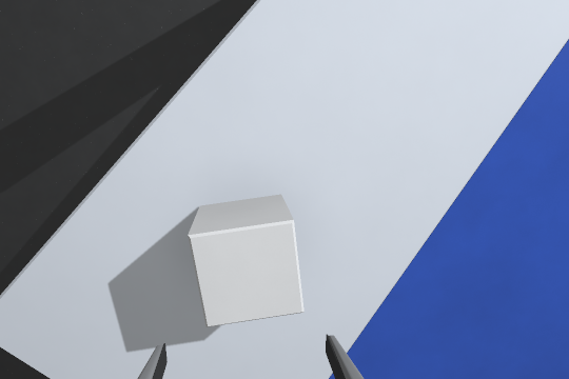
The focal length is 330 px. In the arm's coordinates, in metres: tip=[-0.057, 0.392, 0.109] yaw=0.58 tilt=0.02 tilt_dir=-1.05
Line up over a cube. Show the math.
Cube: pixel (246, 260)
Going straight down, the gripper lands at: (244, 276)
Gap right in the image ≈ 0.001 m
Gap up in the image ≈ 0.009 m
Image right, in the arm's axes = (cos(yaw), sin(yaw)) = (cos(0.58), sin(0.58)) = (0.836, 0.548)
Image up, in the arm's axes = (-sin(yaw), cos(yaw)) = (-0.548, 0.836)
Move = gap right × image right + gap up × image up = 0.001 × (0.836, 0.548) + 0.009 × (-0.548, 0.836) = (-0.004, 0.008) m
Target = tip + move = (-0.057, 0.392) + (-0.004, 0.008) = (-0.061, 0.400) m
Distance to move = √((-0.004)² + 0.008²) = 0.009 m
Lined up to begin with (within 0.02 m)? 0.009 < 0.02, so yes
